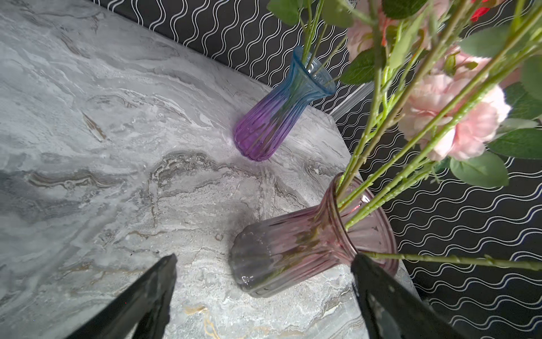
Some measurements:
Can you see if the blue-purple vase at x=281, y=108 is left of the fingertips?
No

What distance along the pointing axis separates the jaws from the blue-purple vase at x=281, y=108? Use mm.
Still 300mm.

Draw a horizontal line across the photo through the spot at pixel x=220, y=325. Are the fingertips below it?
No.

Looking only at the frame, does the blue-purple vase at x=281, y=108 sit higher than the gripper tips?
Yes.

